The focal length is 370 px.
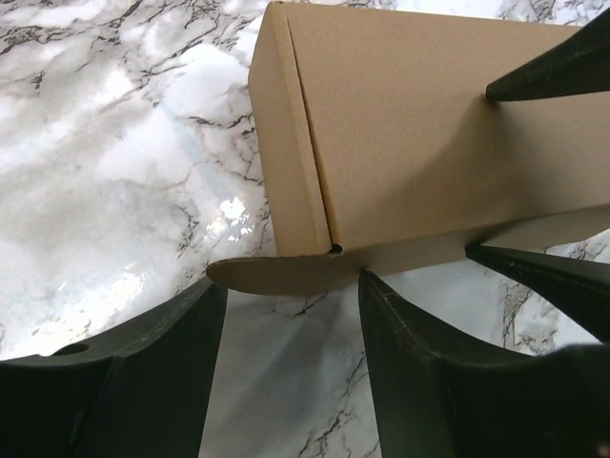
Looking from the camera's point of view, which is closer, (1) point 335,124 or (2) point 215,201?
(1) point 335,124

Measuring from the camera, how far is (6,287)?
0.434ft

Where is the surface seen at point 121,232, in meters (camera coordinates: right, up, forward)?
(-0.074, 0.001, 0.148)

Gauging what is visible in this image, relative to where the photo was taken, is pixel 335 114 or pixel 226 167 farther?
pixel 226 167

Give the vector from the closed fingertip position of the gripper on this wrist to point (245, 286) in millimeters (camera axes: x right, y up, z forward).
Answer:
(-16, 0, -14)

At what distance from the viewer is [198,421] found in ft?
0.366

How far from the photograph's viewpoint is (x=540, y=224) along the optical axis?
15.7 centimetres

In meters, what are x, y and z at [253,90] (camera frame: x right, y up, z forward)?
(-0.025, 0.064, 0.167)

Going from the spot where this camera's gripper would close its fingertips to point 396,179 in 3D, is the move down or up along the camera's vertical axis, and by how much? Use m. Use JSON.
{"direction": "up", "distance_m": 0.037}

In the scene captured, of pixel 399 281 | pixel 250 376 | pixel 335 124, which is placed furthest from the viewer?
pixel 399 281

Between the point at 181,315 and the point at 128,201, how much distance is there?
7.4cm

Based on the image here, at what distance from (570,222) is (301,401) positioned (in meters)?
0.146

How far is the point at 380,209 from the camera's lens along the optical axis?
0.124 meters

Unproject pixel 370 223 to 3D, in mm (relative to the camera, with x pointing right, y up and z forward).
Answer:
(20, 3, 122)

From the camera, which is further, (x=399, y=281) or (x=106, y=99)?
(x=399, y=281)

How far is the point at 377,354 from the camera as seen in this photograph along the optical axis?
0.365ft

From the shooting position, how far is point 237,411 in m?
0.149

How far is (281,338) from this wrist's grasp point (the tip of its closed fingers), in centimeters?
2.9

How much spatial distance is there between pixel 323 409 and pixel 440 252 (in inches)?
3.31

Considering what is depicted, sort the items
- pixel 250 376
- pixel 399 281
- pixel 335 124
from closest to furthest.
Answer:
pixel 335 124
pixel 250 376
pixel 399 281

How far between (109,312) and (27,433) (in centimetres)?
9.9

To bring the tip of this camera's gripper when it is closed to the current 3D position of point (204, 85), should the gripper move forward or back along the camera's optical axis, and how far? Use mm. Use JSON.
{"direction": "forward", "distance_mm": 21}

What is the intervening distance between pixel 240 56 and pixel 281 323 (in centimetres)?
12.7

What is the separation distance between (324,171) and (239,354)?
8.4 centimetres

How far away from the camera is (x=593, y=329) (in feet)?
0.337

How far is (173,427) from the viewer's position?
91mm

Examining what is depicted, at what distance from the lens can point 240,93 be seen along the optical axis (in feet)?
0.573
